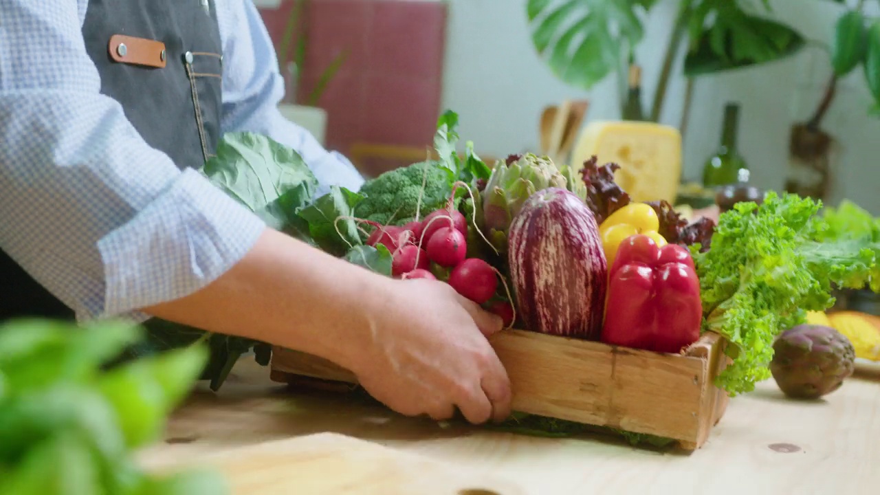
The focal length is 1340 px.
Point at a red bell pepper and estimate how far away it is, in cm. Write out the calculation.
Location: (652, 297)
Opposite edges: (646, 235), (656, 351)
Size in the image = sqrt((656 - 646)**2 + (351 - 235)**2) = 116 px
Actual size ~ 9.8 cm
Depth = focal length * actual size / size in the image = 1340 * 9.8 / 116 = 113.2 cm
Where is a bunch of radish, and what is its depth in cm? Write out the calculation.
Location: (442, 256)
Opposite edges: (370, 223), (512, 307)
Size in the image = sqrt((512 - 370)**2 + (307 - 223)**2) = 165 px
Actual size ~ 14.8 cm
Depth = focal length * actual size / size in the image = 1340 * 14.8 / 165 = 120.2 cm
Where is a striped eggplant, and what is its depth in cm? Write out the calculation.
Location: (559, 265)
Opposite edges: (546, 190), (569, 335)
Size in the image = sqrt((569 - 546)**2 + (335 - 190)**2) = 147 px
Actual size ~ 12.6 cm
Depth = focal length * actual size / size in the image = 1340 * 12.6 / 147 = 114.9 cm
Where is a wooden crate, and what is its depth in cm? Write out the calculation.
Location: (588, 382)
Opposite edges: (275, 357), (725, 393)
Size in the image = sqrt((725 - 275)**2 + (393 - 357)**2) = 451 px
Actual size ~ 38.2 cm
Depth = focal length * actual size / size in the image = 1340 * 38.2 / 451 = 113.5 cm
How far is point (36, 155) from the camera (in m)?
1.029
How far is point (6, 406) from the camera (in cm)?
57.1
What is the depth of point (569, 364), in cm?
114.2
